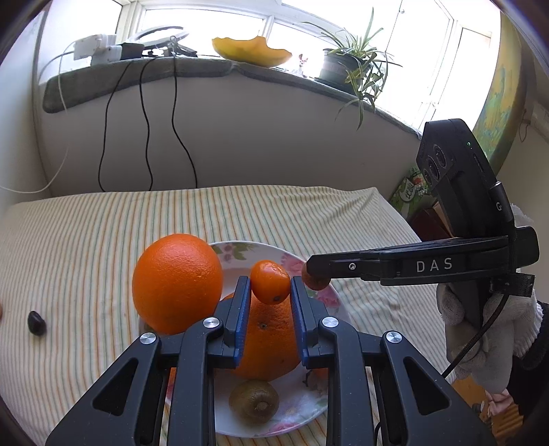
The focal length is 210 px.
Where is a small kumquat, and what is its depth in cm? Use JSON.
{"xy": [270, 281], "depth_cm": 11.1}
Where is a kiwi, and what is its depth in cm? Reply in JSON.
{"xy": [254, 399], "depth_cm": 9.1}
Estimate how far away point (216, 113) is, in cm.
36.2
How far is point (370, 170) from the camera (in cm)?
62.7
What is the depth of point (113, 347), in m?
0.121
